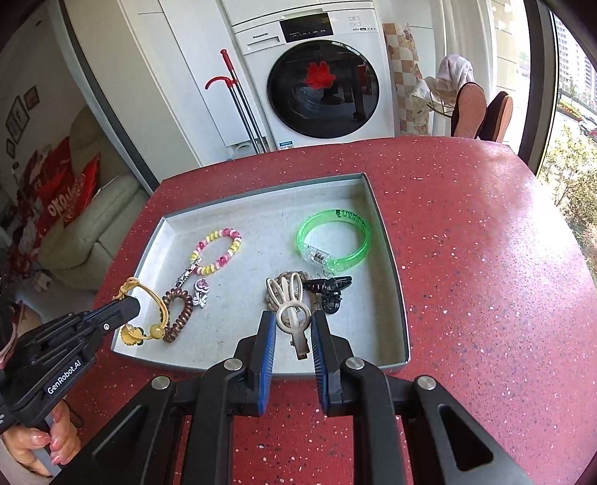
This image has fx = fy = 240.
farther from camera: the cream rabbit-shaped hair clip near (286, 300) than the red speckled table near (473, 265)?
No.

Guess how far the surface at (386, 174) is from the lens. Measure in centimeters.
31.1 cm, roughly.

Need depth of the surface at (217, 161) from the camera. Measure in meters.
1.087 m.

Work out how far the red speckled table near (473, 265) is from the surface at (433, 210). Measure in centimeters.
Roughly 8.4 cm in a straight line.

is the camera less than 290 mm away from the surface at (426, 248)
Yes.

